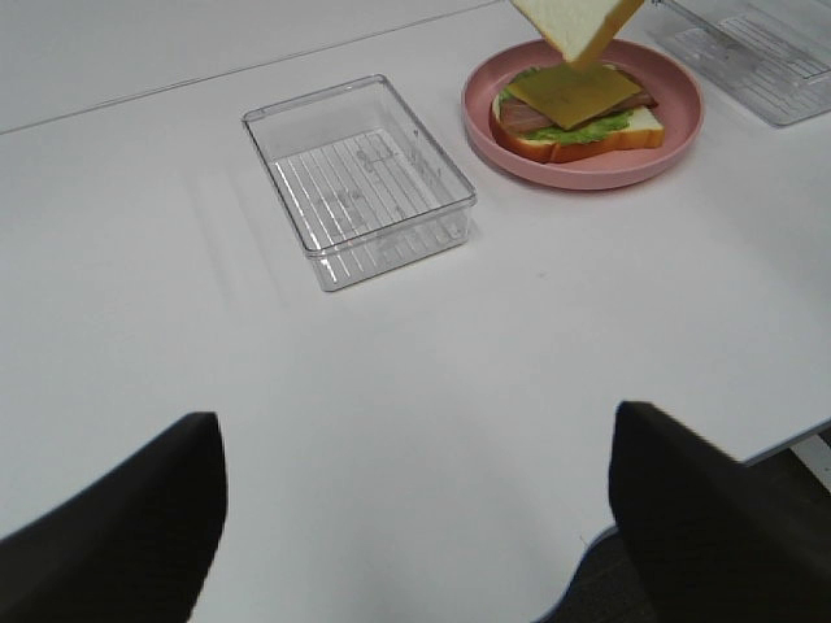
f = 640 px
The plate at <616, 169>, left of the hand or right of it? -> The plate at <616, 169> lies to the gripper's right.
Along the approach direction, how far is the plate at <616, 169> past the fingertips in m? -> Only counting the approach direction, the plate at <616, 169> is forward of the fingertip plane by 0.412m.
